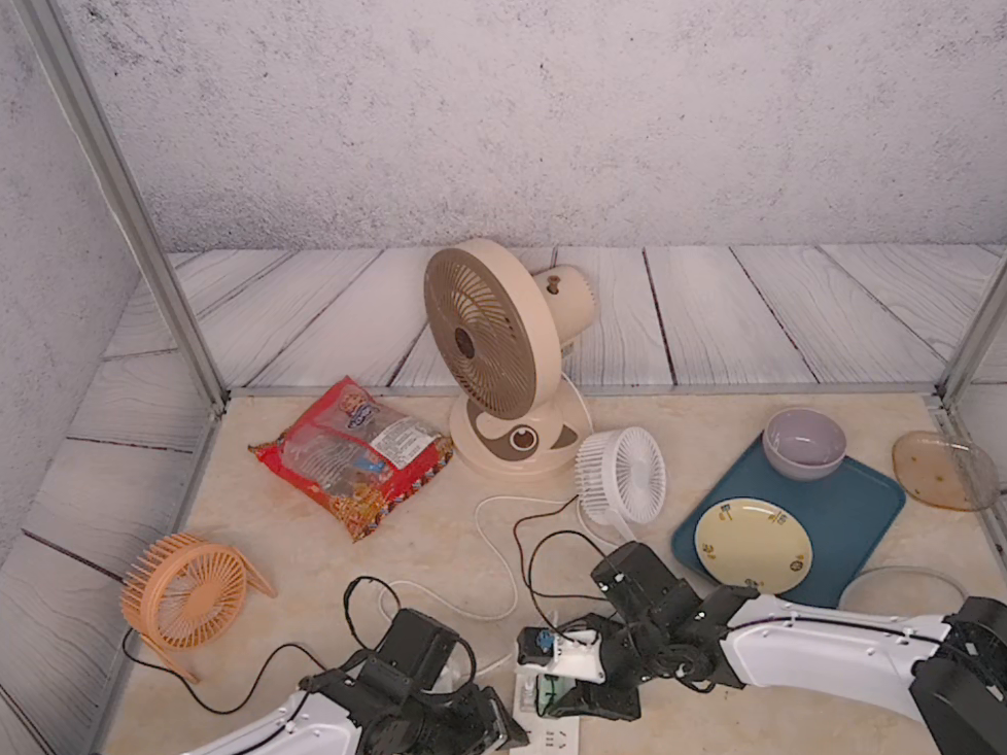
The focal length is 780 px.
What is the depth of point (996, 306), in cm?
112.1
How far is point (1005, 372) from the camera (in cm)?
114.3
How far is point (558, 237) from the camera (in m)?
1.069
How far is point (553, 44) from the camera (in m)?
0.881
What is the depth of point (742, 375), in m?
1.263
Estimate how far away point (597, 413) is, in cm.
120.4
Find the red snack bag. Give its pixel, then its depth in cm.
(357, 453), 107.7 cm
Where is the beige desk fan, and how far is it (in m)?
(499, 332), 0.933 m
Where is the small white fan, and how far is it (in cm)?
(621, 476), 98.5 cm
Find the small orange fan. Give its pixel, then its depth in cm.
(177, 591), 88.2 cm
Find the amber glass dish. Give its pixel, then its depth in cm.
(936, 469), 113.8 cm
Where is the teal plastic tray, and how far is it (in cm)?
(849, 511), 107.6 cm
